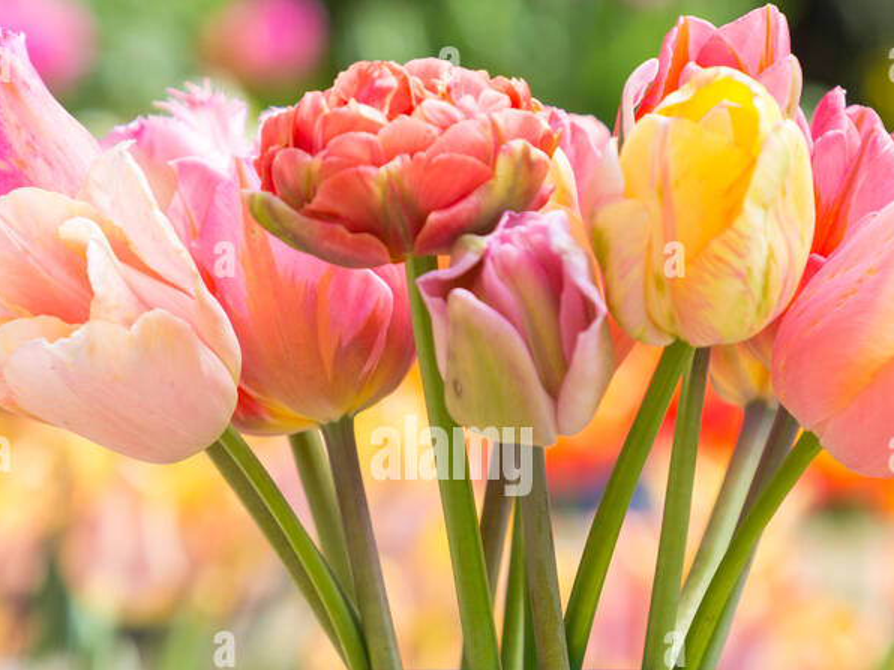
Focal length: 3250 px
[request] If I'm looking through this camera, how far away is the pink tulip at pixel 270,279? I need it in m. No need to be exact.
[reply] 0.81 meters from the camera.
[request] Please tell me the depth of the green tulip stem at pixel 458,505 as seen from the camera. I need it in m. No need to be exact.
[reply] Approximately 0.82 meters.
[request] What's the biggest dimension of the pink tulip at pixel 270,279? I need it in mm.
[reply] 91 millimeters or so.
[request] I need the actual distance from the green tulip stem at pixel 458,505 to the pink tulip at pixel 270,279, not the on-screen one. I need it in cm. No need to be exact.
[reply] roughly 7 centimeters
